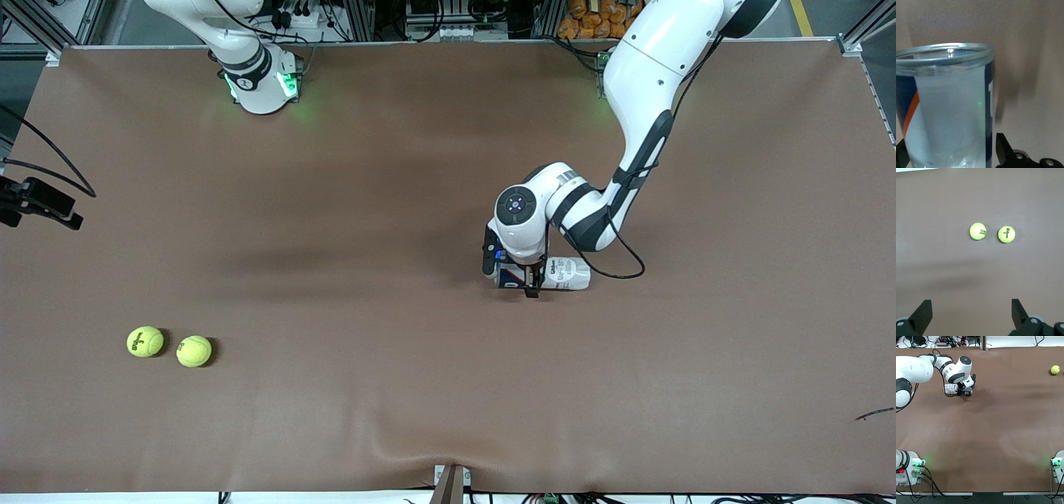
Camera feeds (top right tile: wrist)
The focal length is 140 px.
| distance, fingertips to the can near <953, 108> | 92 mm. |
